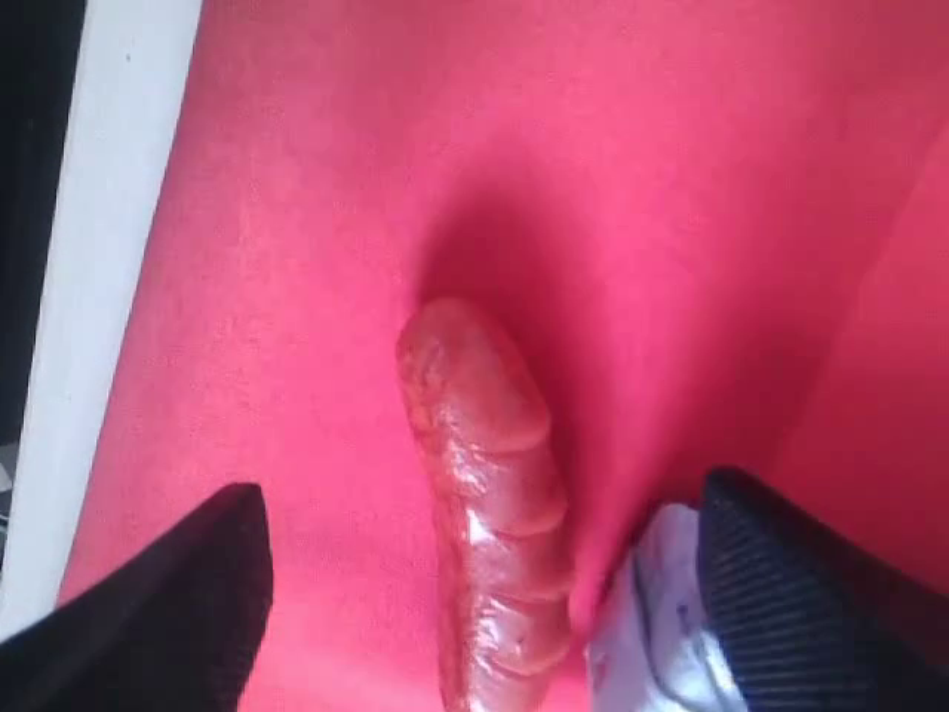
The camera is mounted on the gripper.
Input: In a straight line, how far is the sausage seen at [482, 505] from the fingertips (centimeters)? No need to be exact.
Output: 2 cm in a straight line.
